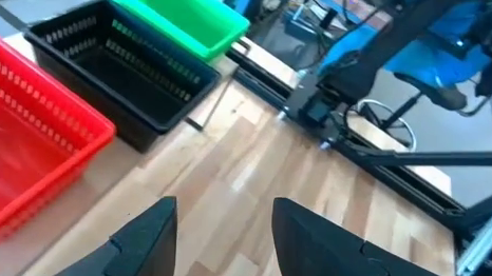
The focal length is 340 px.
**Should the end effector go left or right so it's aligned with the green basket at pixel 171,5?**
Left

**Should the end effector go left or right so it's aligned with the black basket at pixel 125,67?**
Left

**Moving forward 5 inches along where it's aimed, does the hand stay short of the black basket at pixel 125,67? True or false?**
True

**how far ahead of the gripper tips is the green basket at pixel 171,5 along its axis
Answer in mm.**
Roughly 408 millimetres

